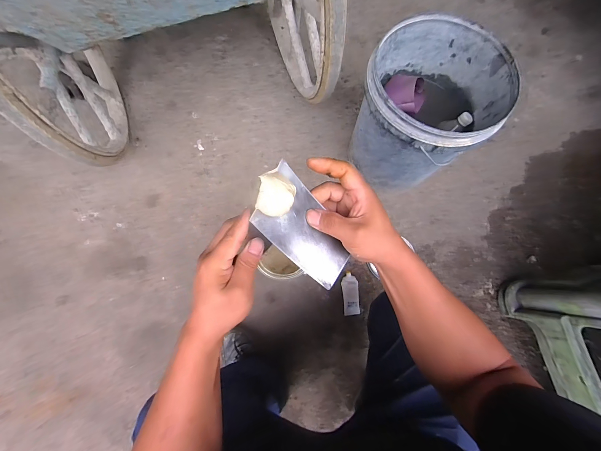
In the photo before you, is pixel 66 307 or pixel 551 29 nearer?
pixel 66 307

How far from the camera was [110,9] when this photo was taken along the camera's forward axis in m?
0.496

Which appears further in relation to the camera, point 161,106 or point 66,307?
point 161,106

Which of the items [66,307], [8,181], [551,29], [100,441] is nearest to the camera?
[100,441]

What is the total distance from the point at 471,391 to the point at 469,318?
0.266ft

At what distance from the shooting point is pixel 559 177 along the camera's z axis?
3.195ft

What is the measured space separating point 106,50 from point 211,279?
125.2 centimetres

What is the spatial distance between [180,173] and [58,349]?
625 millimetres

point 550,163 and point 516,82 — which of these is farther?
point 550,163

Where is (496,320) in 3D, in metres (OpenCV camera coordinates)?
(0.595, 0.288, 0.829)

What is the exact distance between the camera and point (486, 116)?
646mm

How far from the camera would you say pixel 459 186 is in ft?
3.045

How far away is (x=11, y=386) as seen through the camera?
2.545 feet

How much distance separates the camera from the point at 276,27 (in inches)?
38.28

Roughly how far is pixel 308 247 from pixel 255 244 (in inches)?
2.32

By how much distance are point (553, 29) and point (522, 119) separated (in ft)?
1.284

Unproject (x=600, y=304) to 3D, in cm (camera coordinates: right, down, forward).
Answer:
(63.6, 16.9, 57.9)

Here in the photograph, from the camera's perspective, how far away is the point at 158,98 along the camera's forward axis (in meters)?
0.990

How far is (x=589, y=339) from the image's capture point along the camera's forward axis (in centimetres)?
84.6

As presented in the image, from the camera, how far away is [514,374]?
31.0 cm

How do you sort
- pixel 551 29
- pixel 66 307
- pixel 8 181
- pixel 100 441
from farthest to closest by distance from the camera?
pixel 551 29 > pixel 8 181 > pixel 66 307 > pixel 100 441

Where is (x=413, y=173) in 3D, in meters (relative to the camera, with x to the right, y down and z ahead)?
(0.304, -0.141, 0.737)

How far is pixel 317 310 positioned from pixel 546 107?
1.126m
